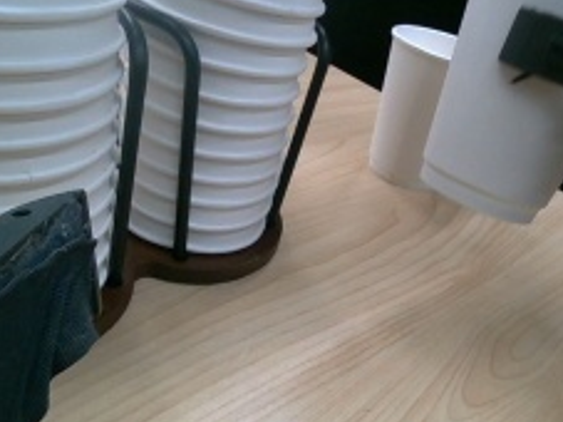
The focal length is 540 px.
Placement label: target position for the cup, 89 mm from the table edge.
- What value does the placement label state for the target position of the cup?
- The label states a value of 89 mm.
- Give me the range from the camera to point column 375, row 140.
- Approx. 0.431 meters.
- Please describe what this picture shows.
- The picture shows stacks of white cups in a dark wire holder on a light wood-grain surface, with further white cups to the right and parts of a gripper at the edges.
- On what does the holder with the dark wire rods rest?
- On the wood-grain tabletop.
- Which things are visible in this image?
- White cups, a dark wire holder with a brown base, a wood-grain tabletop and dark gripper parts are visible.
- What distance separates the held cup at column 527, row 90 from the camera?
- Approx. 0.214 meters.
